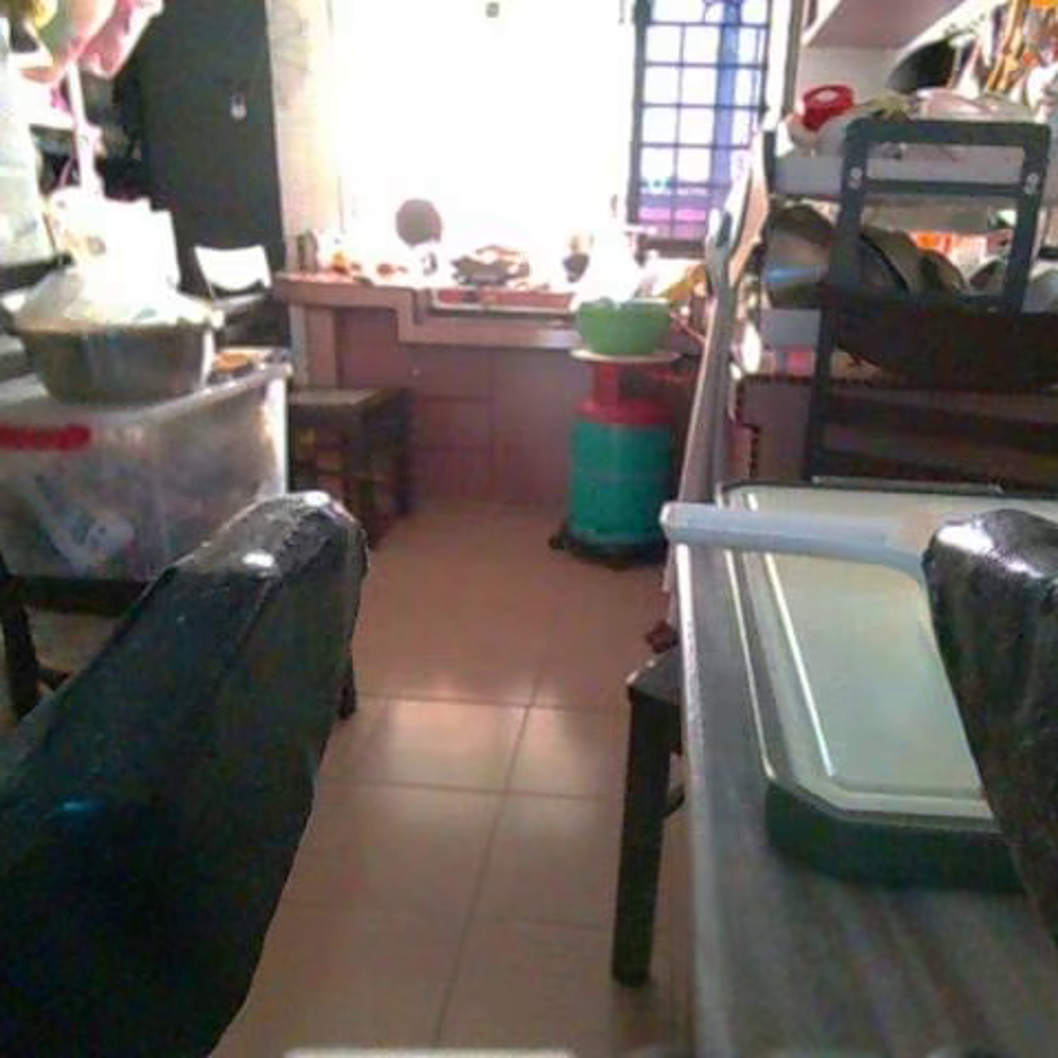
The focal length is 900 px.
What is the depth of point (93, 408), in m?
1.145
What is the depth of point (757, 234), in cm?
124.9
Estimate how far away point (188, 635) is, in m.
0.067
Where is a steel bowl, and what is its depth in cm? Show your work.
Position in the image: (117, 364)
Endpoints: (114, 328), (116, 403)
Size in pixels = √((116 - 114)² + (403 - 328)²) = 75 px
Real size ≈ 9.6 cm
Distance = focal length × real size / size in pixels = 900 × 9.6 / 75 = 115.2 cm
